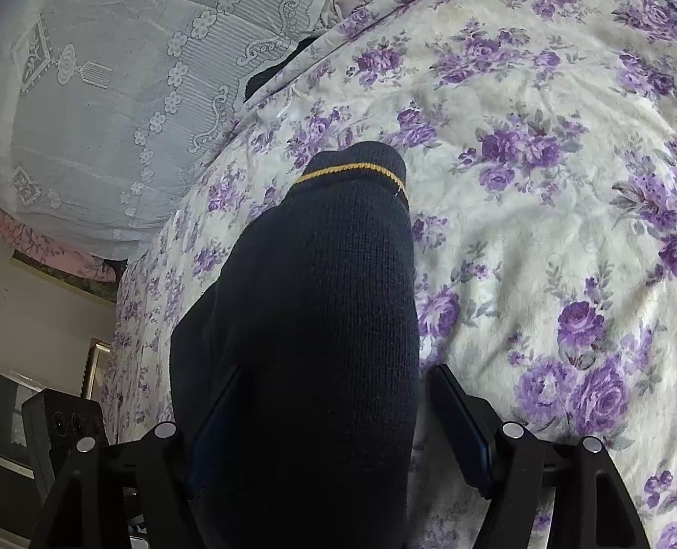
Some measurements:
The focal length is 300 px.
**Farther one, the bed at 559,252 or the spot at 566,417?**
bed at 559,252

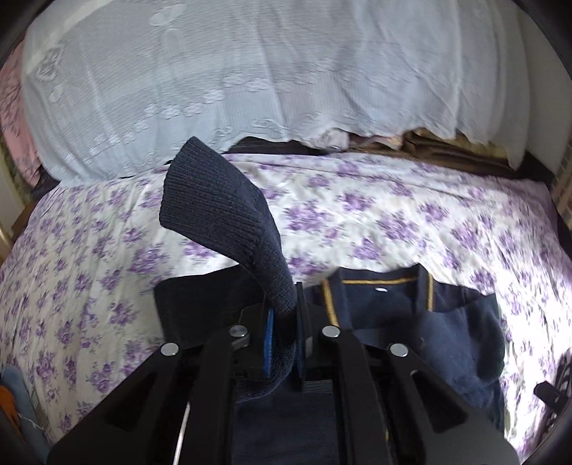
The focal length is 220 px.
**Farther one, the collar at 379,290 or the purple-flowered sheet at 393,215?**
purple-flowered sheet

